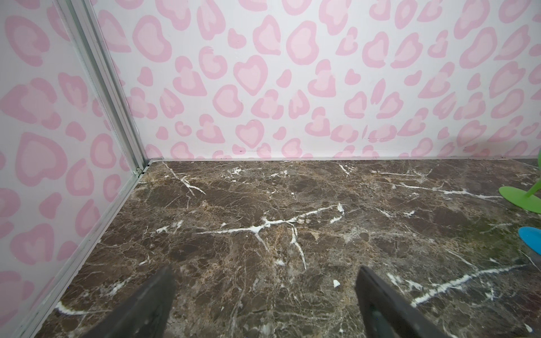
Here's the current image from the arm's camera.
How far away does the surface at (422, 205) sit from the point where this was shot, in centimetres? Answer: 38.6 cm
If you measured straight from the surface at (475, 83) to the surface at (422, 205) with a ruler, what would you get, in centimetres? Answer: 32.5 cm
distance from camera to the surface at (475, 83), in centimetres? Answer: 45.1 cm
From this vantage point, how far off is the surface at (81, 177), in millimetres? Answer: 354 mm
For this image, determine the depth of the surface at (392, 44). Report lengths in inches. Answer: 15.7 in
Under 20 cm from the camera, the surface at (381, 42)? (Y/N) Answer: N
